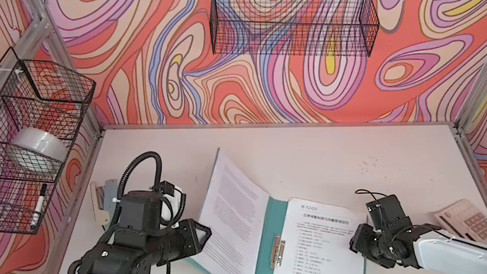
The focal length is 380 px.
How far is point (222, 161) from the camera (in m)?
0.932
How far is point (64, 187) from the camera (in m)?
1.089
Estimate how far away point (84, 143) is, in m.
1.219
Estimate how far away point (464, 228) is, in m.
0.972
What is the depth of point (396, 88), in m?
1.185
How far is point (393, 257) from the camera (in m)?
0.713
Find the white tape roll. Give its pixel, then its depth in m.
(47, 143), 0.772 m
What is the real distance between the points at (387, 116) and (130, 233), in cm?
95.6
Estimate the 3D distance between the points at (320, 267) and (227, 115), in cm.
58.5
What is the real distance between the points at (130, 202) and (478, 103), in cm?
109.8
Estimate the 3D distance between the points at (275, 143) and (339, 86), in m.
0.276
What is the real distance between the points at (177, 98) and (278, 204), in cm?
47.3
